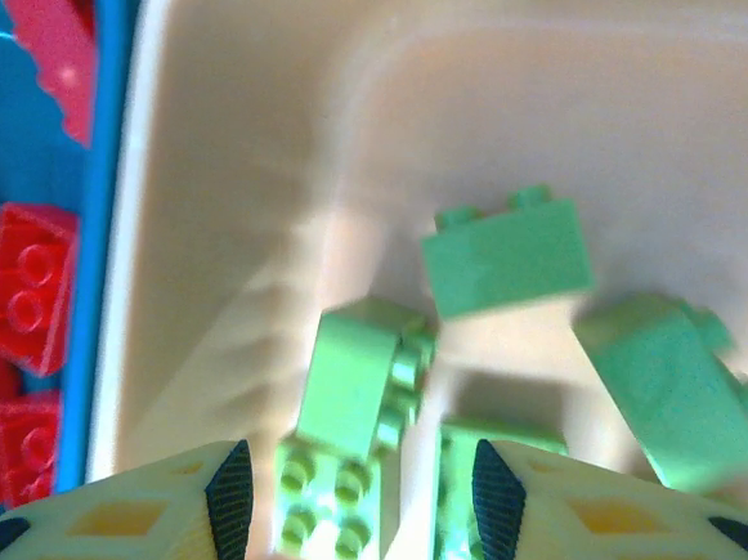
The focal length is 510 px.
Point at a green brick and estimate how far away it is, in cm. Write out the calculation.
Location: (506, 255)
Edge pixels: (427, 275), (582, 242)
Apparent size = √((582 − 427)² + (275 − 242)²) = 158 px
Physical size ≈ 3.2 cm
Depth = focal length × physical size / apparent size = 510 × 3.2 / 158 = 10.3 cm
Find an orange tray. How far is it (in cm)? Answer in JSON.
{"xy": [237, 157], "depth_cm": 10.9}
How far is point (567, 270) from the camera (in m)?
0.100
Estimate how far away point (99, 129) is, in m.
0.097
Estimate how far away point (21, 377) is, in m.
0.192
